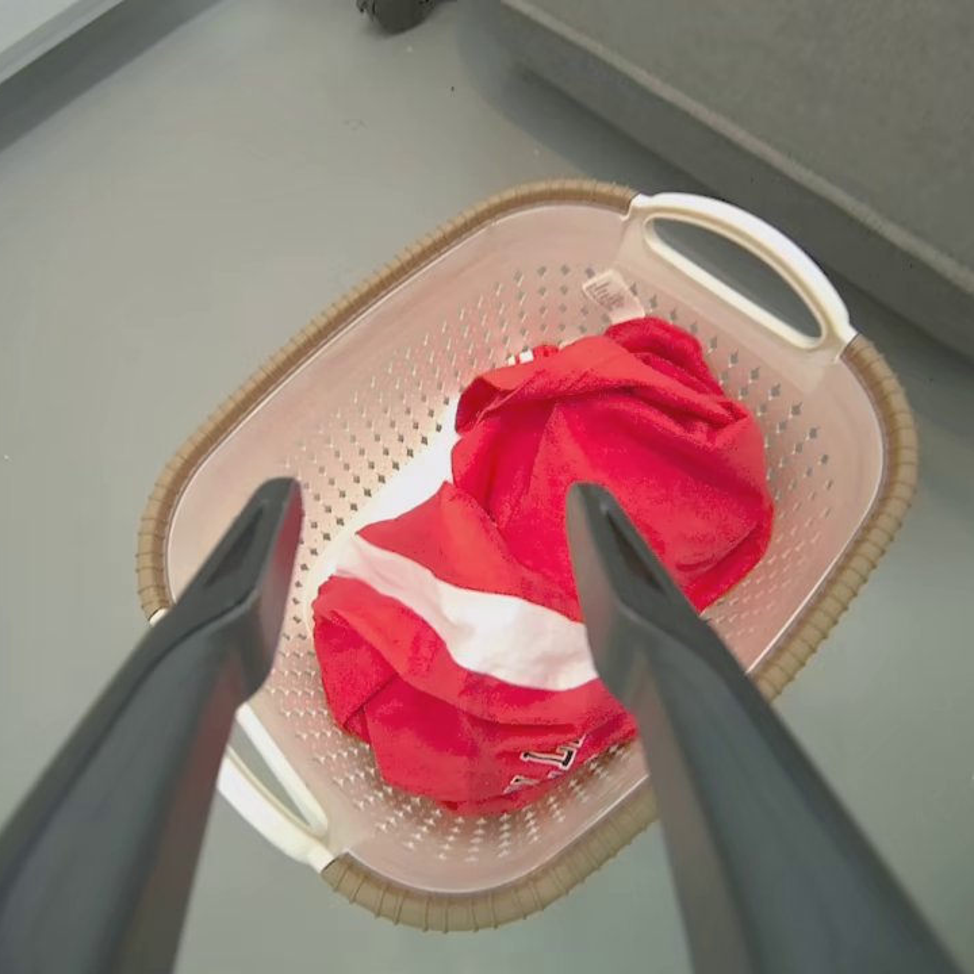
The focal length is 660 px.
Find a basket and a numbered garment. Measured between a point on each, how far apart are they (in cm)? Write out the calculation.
Basket: pixel (338, 410), depth ≈ 35.1 cm
Numbered garment: pixel (464, 687), depth ≈ 28.7 cm
Offset in the image plane ≈ 14.0 cm
Depth offset = 35.1 − 28.7 = 6.4 cm
Straight-line distance = √(offset in the image plane² + depth offset²) = √(14.0² + 6.4²) = 15.4 cm
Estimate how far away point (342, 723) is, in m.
0.335
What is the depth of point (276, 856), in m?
0.369
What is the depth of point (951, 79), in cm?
25.6
